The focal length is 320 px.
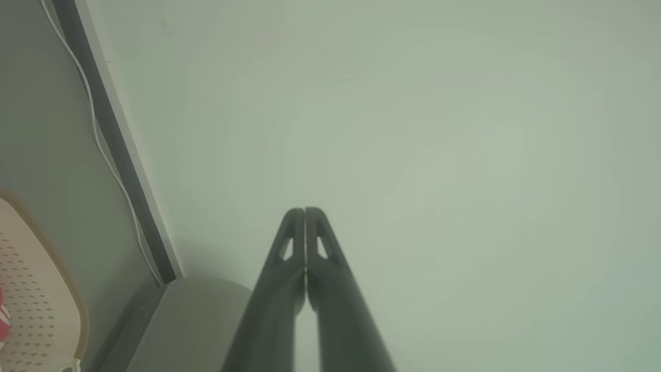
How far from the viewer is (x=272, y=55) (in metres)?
0.650

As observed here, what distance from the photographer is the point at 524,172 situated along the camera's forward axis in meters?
0.786

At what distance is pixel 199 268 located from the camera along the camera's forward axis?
935 mm

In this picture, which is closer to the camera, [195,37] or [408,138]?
[195,37]

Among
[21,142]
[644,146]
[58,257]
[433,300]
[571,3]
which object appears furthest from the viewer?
[433,300]

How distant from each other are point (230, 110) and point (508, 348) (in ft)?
3.848

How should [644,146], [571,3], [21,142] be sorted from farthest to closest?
[644,146] → [571,3] → [21,142]

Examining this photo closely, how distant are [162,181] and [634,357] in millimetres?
1668

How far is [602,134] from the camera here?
2.428ft

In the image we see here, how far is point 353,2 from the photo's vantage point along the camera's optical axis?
60.8cm

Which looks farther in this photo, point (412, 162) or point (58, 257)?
point (412, 162)

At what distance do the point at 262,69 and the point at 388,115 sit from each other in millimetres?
287

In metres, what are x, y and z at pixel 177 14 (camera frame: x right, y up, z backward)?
(-0.297, 0.337, -0.606)

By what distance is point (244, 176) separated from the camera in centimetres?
78.5

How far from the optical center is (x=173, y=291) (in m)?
0.754

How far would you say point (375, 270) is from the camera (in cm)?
93.5

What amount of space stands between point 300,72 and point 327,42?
0.254ft

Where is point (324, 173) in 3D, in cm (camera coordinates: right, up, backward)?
(-1.2, 3.1, -78.3)

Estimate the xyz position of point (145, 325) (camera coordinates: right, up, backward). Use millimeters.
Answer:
(-409, -310, -673)

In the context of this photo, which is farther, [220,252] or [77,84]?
[220,252]

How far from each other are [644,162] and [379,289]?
73.1cm

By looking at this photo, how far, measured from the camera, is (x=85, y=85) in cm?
65.4

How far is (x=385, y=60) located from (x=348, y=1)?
132 millimetres
